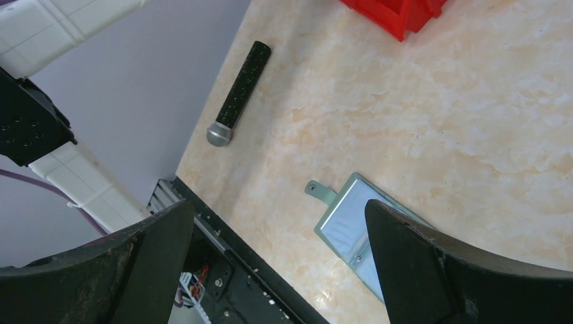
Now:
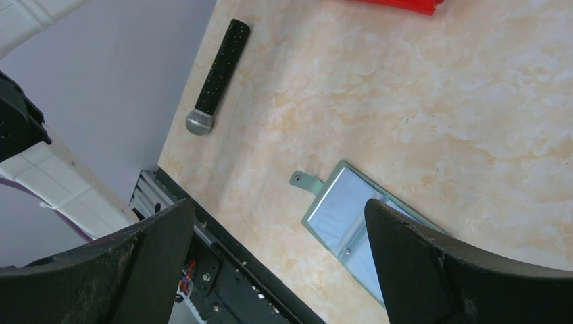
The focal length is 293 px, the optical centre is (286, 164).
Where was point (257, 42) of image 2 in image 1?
[277, 62]
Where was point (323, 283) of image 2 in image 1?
[333, 290]
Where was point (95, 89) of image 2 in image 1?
[124, 100]
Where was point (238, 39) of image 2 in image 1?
[259, 59]
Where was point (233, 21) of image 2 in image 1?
[256, 42]
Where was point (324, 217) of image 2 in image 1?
[336, 226]
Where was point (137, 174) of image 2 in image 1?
[155, 182]
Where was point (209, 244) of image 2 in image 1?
[223, 250]
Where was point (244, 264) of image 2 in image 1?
[256, 271]
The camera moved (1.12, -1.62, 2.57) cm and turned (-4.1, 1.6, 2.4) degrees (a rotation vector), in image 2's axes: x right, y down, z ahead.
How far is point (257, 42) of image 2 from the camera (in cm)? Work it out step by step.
In image 1: (277, 62)
Lens distortion: small
With the camera's turn undone = (277, 62) rotated by (4.1, -1.6, -2.4) degrees = (264, 38)
Shift in x = 264 - 257 = 7 px, too small to triangulate
Depth ≈ 54.7 cm
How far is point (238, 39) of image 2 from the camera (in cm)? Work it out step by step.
In image 1: (259, 59)
Lens distortion: small
With the camera's turn undone = (259, 59) rotated by (4.1, -1.6, -2.4) degrees = (245, 36)
Shift in x = 245 - 238 = 7 px, too small to triangulate
Depth ≈ 55.1 cm
